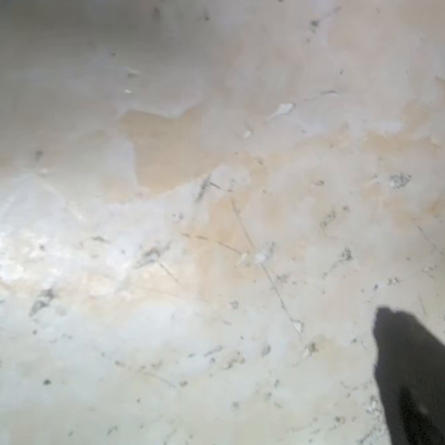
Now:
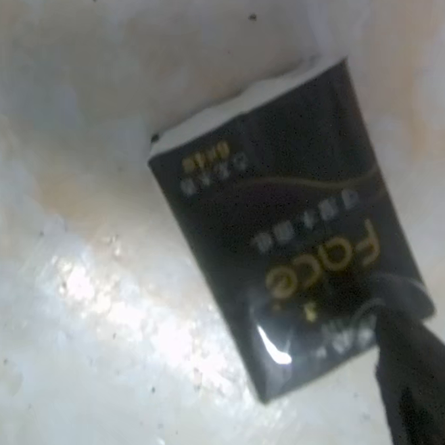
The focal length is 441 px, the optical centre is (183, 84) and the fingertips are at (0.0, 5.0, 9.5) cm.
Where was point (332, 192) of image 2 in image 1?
out of view
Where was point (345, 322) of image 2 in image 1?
out of view
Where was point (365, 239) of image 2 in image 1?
out of view
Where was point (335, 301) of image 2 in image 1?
out of view
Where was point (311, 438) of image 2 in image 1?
[77, 104]
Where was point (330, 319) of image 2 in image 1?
out of view
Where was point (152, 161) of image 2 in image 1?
out of view
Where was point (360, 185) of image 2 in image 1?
out of view
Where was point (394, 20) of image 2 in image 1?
out of view
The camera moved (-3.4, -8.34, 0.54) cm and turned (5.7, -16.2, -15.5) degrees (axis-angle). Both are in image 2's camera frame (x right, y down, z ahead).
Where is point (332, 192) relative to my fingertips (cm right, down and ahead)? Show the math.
Match in image 1: out of view, so can't triangulate
Estimated depth ≈ 9.5 cm
Right of the camera = (x − centre x) × depth / focal length = (332 − 183) × 9.5 / 441 = 3.2 cm
Down from the camera = (y − centre y) × depth / focal length = (192 − 84) × 9.5 / 441 = 2.3 cm
Offset = (right, down, depth) − fingertips = (3.2, 2.3, 9.5) − (0.0, 5.0, 9.5) = (3.2, -2.7, 0.0) cm
Between the fingers? no
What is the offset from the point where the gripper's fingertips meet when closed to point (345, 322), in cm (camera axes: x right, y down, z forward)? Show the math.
Match in image 1: out of view, so can't triangulate
Estimated depth ≈ 9.9 cm
Right of the camera ≈ 3.7 cm
Down from the camera ≈ 5.0 cm
Offset = (right, down, depth) − fingertips = (3.7, 5.0, 9.9) − (0.0, 5.0, 9.5) = (3.7, 0.0, 0.4) cm
Between the fingers? maybe
